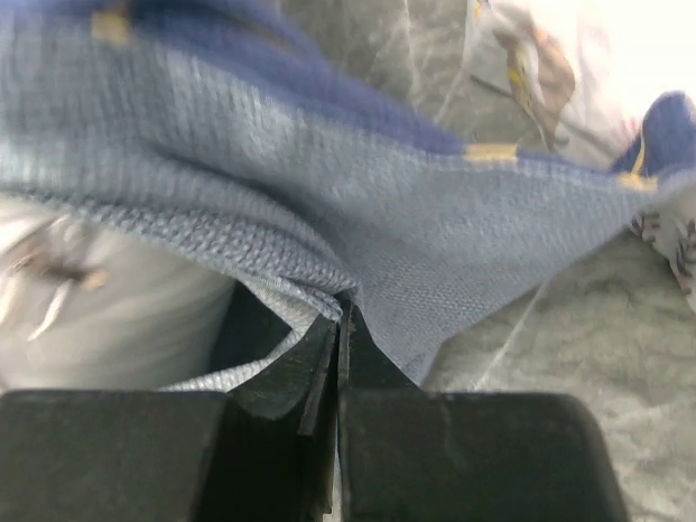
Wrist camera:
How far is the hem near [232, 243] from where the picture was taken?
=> 0.134 m.
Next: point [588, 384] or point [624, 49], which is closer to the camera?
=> Point [624, 49].
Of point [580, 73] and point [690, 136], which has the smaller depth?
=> Point [690, 136].
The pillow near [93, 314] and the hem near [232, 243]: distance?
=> 0.068 m.
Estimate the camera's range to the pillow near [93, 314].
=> 0.161 m.
